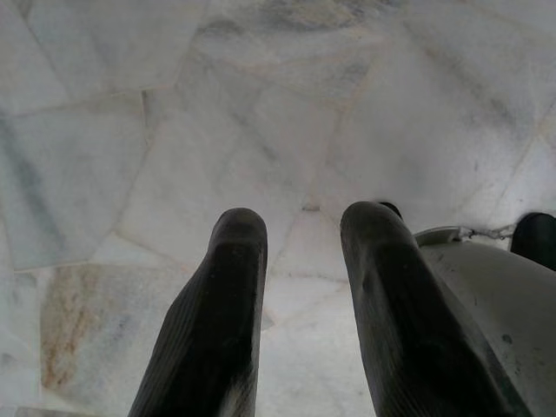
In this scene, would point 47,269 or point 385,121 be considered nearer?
point 385,121

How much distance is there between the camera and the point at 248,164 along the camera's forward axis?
0.652 metres

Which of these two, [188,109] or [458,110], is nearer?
[458,110]

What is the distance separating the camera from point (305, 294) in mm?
651

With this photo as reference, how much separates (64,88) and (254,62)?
15.21 inches

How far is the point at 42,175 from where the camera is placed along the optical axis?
2.357 ft

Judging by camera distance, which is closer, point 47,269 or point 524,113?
point 524,113

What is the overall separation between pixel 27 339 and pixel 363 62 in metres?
0.861

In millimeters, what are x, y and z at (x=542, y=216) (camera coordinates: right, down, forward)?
(443, 15, 595)

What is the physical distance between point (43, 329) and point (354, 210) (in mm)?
847

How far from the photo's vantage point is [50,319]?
726 mm

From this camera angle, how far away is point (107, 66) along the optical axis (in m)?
0.683

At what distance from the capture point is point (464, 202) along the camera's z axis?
1.991ft

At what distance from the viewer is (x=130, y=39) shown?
67.3cm

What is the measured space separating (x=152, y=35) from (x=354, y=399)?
2.553 ft

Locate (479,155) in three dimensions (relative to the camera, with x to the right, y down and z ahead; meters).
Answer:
(0.339, -0.090, 0.601)

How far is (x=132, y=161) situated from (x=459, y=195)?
600mm

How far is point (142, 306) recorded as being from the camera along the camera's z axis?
695 mm

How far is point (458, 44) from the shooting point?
1.963 feet

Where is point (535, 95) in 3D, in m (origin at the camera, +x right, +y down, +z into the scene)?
(0.427, -0.188, 0.589)

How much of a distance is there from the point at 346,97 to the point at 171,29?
13.76 inches
